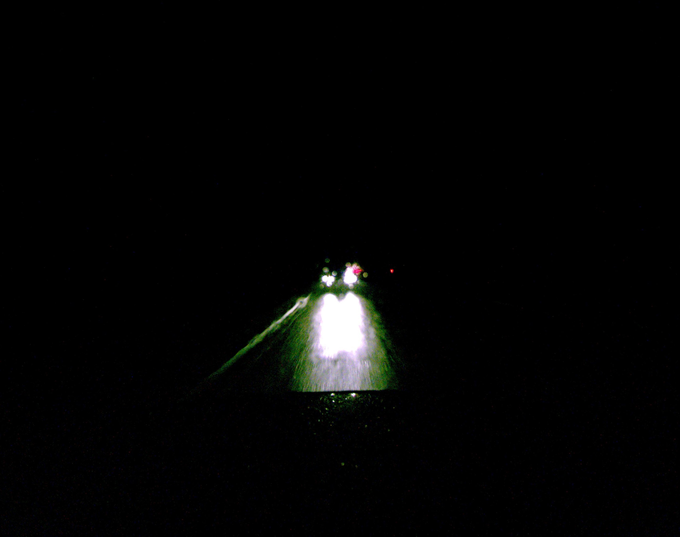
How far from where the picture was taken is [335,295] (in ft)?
49.4

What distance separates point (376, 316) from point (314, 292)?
329 inches

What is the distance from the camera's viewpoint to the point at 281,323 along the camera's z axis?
23.1 feet

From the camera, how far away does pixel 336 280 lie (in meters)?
17.2

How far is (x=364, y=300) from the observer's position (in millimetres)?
12058

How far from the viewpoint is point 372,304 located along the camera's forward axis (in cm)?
1089

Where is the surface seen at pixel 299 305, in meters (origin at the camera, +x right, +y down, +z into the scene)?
(-1.81, 1.51, 10.47)

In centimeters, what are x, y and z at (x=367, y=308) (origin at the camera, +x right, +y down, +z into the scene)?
(104, 150, 962)

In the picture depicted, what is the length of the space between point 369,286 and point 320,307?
10768mm

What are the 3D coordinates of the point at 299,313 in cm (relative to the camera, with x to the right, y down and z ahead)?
(-157, 161, 899)

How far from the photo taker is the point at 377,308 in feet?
31.5

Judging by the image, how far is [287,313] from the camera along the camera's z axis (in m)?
8.48

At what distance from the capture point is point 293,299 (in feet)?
41.3

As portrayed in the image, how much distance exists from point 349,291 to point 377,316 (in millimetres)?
9230

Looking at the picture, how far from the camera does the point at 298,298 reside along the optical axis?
12614 mm
